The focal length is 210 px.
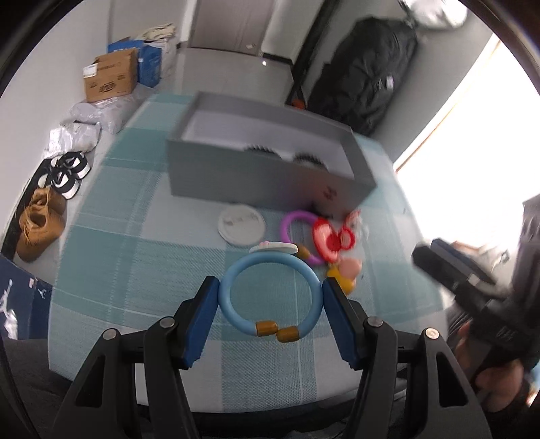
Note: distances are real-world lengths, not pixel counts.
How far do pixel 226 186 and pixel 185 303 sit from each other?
10.7 cm

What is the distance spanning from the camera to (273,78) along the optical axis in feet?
4.704

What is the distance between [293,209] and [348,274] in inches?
3.09

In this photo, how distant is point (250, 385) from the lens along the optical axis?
0.378ft

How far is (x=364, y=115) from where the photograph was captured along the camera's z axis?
1.448 feet

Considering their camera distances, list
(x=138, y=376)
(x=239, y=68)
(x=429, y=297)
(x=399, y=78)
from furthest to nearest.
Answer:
1. (x=239, y=68)
2. (x=399, y=78)
3. (x=429, y=297)
4. (x=138, y=376)

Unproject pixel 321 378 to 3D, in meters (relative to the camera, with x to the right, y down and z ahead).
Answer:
(0.040, 0.115, 0.129)

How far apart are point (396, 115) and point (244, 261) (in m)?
0.557

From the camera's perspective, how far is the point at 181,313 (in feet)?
0.257

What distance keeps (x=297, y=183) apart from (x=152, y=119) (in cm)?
21.4

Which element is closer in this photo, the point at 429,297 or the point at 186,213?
the point at 186,213

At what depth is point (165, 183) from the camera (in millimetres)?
177

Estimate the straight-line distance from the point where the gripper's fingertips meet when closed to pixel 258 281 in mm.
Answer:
30

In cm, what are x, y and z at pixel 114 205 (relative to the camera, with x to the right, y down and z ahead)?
(-14.0, -2.3, 14.9)

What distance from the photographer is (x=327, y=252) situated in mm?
172

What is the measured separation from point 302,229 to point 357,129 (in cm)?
43.1

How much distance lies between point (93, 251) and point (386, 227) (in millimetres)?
317

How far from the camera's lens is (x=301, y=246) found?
0.549 ft

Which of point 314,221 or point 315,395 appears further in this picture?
point 314,221

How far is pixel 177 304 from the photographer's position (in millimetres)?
131

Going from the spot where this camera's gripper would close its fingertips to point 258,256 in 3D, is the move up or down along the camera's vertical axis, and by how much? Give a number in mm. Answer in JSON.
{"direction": "up", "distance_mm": 19}

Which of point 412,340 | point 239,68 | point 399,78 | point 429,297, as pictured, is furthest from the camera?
point 239,68

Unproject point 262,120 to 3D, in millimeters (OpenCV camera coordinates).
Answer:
(-8, -123, 210)

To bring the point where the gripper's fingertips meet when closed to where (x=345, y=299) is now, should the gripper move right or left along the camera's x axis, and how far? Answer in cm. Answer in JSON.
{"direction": "right", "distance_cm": 3.6}

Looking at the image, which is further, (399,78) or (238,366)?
(399,78)

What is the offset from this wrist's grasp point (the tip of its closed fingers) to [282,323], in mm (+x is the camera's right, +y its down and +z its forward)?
(10, 36, 16)

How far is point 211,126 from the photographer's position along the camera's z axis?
0.209 metres
